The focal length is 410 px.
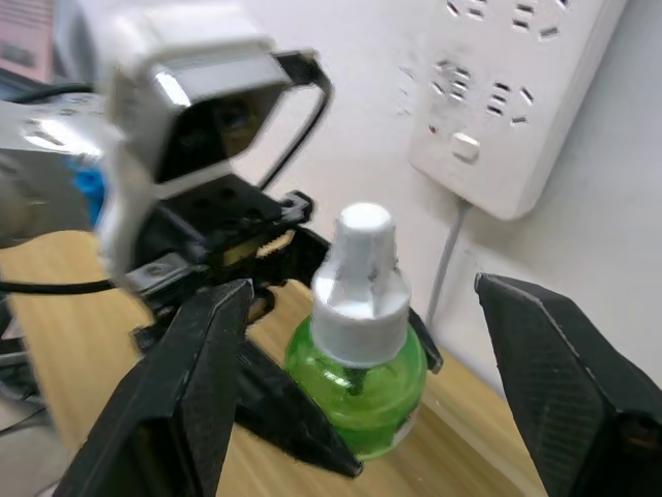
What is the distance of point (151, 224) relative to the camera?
149 millimetres

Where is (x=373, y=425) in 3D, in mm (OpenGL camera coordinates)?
(13, -52, -117)

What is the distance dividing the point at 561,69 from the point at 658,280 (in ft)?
0.424

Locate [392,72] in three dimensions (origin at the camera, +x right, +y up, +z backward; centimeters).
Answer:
(4.6, 12.7, -29.4)

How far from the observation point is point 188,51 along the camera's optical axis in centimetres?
10.4

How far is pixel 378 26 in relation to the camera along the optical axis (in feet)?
0.943

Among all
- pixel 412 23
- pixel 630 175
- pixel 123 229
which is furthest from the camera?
pixel 412 23

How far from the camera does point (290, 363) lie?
12.8 cm

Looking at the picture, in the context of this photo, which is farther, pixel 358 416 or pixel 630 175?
pixel 630 175

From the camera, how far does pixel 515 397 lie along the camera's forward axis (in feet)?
0.279

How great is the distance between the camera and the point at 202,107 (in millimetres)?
106

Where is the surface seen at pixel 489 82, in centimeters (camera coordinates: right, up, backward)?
(8.5, 8.7, -21.3)

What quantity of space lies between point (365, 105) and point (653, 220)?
21.1 centimetres

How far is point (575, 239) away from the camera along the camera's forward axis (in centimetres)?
24.4

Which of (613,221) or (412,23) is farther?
(412,23)

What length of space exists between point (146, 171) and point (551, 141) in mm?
188

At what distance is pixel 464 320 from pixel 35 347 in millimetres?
407

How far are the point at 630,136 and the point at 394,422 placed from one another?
190mm

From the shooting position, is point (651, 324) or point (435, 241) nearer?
point (651, 324)

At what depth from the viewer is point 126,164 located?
0.433 feet

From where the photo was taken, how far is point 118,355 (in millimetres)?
383

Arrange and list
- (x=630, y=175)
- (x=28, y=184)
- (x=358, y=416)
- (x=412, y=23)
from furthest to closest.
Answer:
(x=412, y=23) → (x=630, y=175) → (x=28, y=184) → (x=358, y=416)

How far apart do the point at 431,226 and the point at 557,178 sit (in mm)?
107
